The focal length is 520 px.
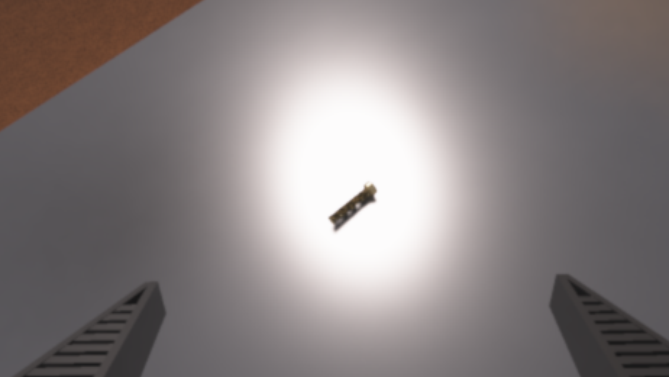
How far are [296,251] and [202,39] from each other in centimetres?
16.0

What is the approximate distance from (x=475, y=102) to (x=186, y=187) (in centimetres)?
13.3

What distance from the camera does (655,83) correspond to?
0.713ft

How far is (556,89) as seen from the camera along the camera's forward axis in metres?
0.23

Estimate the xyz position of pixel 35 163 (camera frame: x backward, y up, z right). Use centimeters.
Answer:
(-26.3, 1.2, -14.5)

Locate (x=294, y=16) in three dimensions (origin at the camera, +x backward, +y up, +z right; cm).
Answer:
(-30.0, 9.6, -2.2)

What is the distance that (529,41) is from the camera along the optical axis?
0.25 metres

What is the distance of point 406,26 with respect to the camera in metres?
0.28

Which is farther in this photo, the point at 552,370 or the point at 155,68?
the point at 155,68

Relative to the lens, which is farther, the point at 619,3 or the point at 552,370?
the point at 619,3

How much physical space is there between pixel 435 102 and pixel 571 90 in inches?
2.30

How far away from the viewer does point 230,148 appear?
0.24m

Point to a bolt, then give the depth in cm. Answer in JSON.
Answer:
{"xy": [354, 202], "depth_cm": 20.4}

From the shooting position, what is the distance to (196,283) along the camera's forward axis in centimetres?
20.0

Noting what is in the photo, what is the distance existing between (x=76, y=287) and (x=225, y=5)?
7.45 inches

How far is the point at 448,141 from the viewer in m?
0.22

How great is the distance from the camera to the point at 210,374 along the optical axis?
0.577 ft
